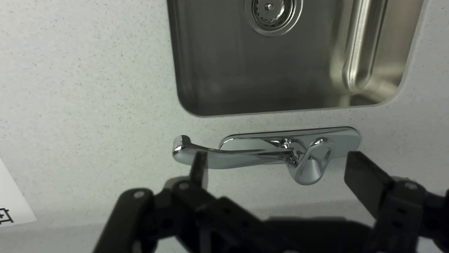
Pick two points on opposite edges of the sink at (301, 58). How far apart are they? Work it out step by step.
Actual span ≈ 38.3 cm
Edges: (173, 58), (408, 58)
Apparent span = 408 - 173 = 235 px
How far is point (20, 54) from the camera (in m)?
0.355
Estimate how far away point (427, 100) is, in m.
0.443
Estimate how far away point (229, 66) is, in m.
0.535
